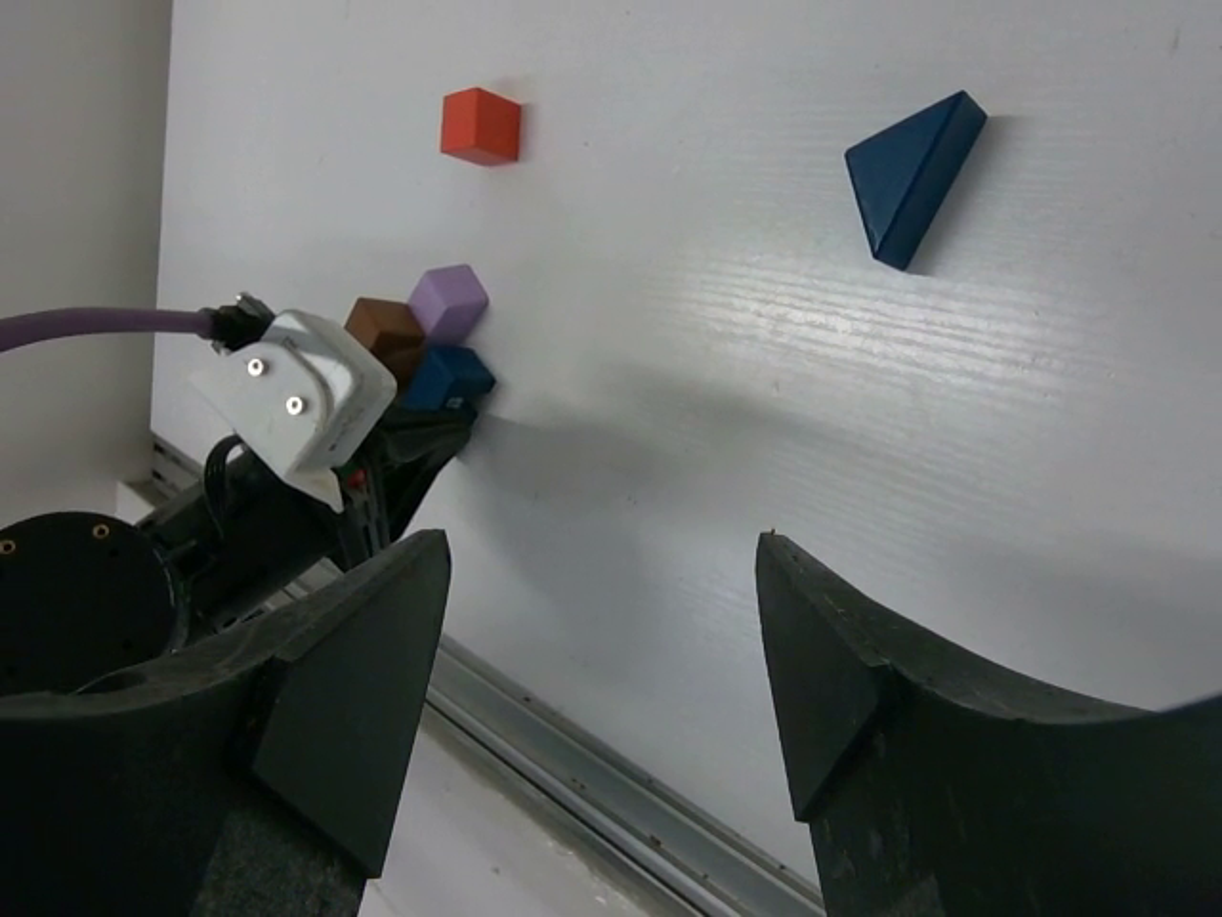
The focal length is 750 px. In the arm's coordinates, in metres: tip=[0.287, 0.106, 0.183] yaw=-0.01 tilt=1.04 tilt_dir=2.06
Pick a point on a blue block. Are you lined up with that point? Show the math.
Blue block: pixel (902, 170)
Spot straight below the gripper: (902, 499)
Gap right in the picture ≈ 0.011 m
Gap up in the picture ≈ 0.111 m
Picture right, in the arm's axes = (cos(yaw), sin(yaw)) = (cos(-0.01), sin(-0.01)) = (1.000, -0.010)
Picture up, in the arm's axes = (-sin(yaw), cos(yaw)) = (0.010, 1.000)
Move = gap right × picture right + gap up × picture up = 0.011 × (1.000, -0.010) + 0.111 × (0.010, 1.000) = (0.012, 0.111) m
Goal = tip + move = (0.287, 0.106) + (0.012, 0.111) = (0.299, 0.217) m
Distance to move = √(0.012² + 0.111²) = 0.112 m
Lined up (within 0.02 m)? 0.112 ≥ 0.02, so no
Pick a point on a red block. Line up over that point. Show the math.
Red block: pixel (482, 123)
Spot straight below the gripper: (902, 499)
Gap right in the picture ≈ -0.201 m
Gap up in the picture ≈ 0.183 m
Picture right, in the arm's axes = (cos(yaw), sin(yaw)) = (cos(-0.01), sin(-0.01)) = (1.000, -0.010)
Picture up, in the arm's axes = (-sin(yaw), cos(yaw)) = (0.010, 1.000)
Move = gap right × picture right + gap up × picture up = -0.201 × (1.000, -0.010) + 0.183 × (0.010, 1.000) = (-0.199, 0.185) m
Goal = tip + move = (0.287, 0.106) + (-0.199, 0.185) = (0.088, 0.291) m
Distance to move = √((-0.199)² + 0.185²) = 0.272 m
Lined up before moving (within 0.02 m)? 0.272 ≥ 0.02, so no
